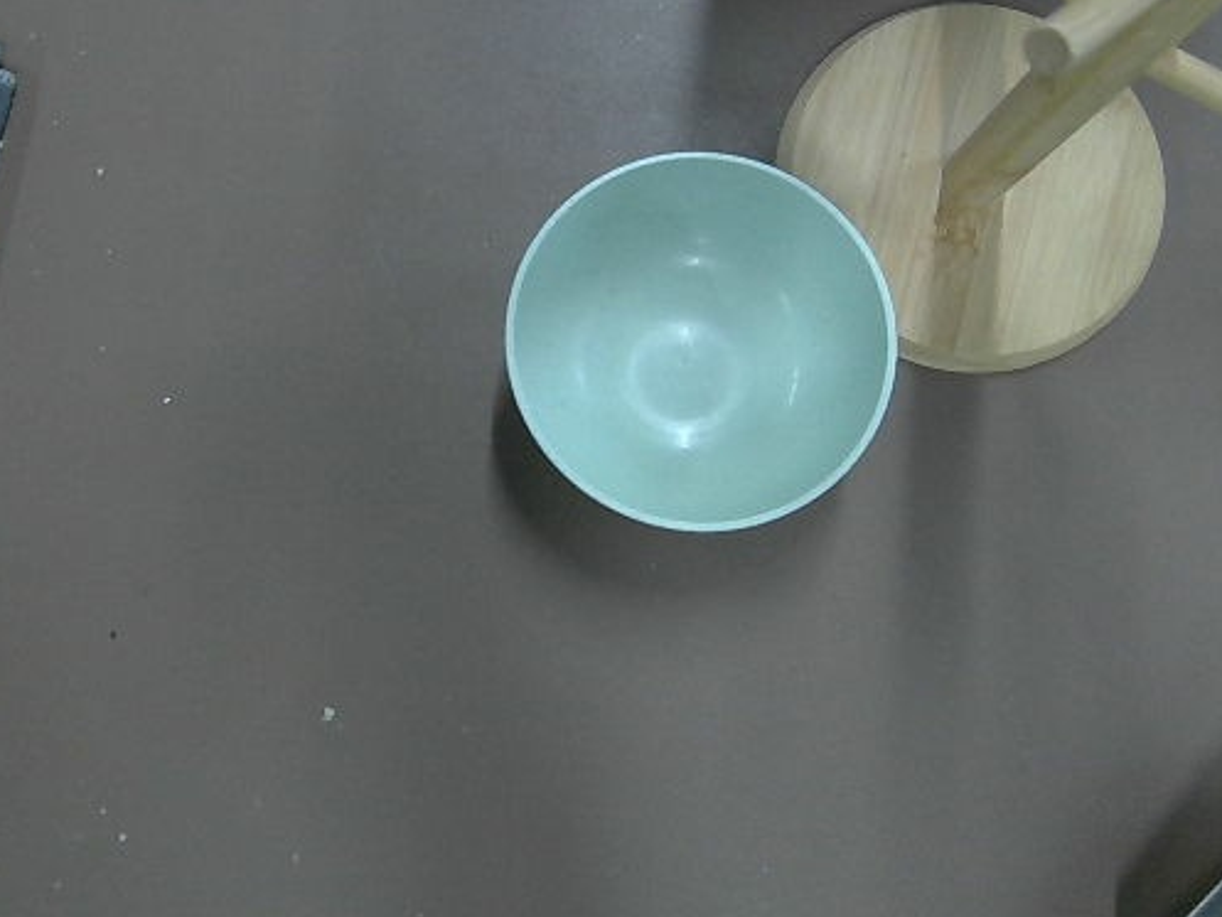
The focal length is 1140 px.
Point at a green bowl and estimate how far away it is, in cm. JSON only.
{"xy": [704, 330], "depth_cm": 44.0}
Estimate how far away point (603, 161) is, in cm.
46.8
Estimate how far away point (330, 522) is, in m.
0.444
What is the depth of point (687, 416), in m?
0.435
